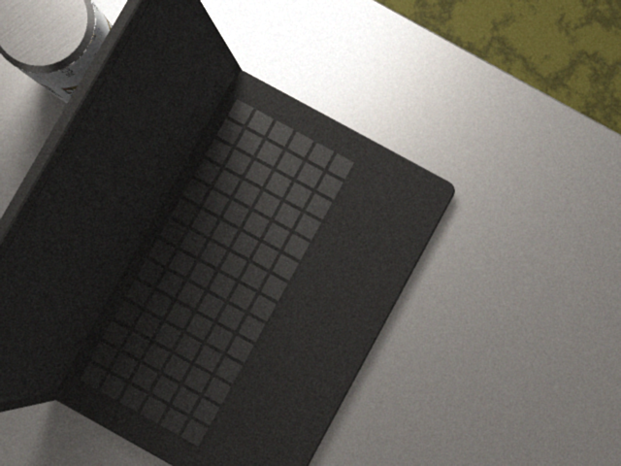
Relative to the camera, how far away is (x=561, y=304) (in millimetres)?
589

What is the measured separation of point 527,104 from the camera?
600 mm

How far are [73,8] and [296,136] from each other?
195 millimetres

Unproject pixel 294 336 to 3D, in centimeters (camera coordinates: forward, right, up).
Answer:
(57.5, -1.3, -8.4)

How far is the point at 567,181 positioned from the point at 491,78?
108 millimetres

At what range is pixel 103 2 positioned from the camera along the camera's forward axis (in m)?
0.605

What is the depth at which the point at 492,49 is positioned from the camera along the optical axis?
4.789 feet

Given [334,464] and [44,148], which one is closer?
[44,148]

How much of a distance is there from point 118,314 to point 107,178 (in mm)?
151

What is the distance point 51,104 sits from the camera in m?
0.600

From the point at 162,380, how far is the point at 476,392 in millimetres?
258

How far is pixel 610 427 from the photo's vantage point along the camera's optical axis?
0.582m

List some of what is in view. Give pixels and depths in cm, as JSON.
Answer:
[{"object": "can", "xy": [52, 40], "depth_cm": 49.1}]

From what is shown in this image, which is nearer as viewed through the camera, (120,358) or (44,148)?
(44,148)

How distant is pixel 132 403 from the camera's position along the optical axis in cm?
57.0

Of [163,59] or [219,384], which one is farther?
[219,384]

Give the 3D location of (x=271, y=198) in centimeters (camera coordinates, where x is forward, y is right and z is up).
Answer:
(58.1, -3.2, 2.8)

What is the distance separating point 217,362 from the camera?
1.882 feet
